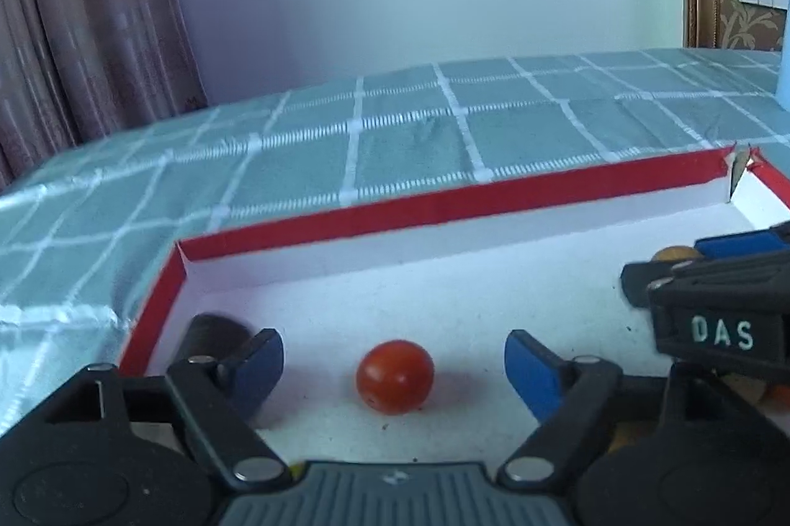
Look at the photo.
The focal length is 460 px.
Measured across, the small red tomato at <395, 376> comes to 1.0 inches.
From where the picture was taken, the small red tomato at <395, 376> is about 5.9 inches away.
